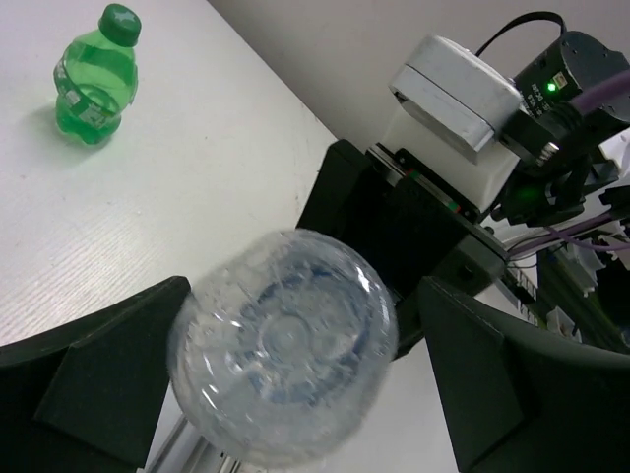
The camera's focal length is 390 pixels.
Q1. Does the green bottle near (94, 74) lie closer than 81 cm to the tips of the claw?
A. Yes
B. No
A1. A.

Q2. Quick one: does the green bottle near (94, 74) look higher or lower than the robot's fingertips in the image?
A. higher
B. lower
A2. A.

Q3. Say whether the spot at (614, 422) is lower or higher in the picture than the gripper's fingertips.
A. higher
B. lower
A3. B.

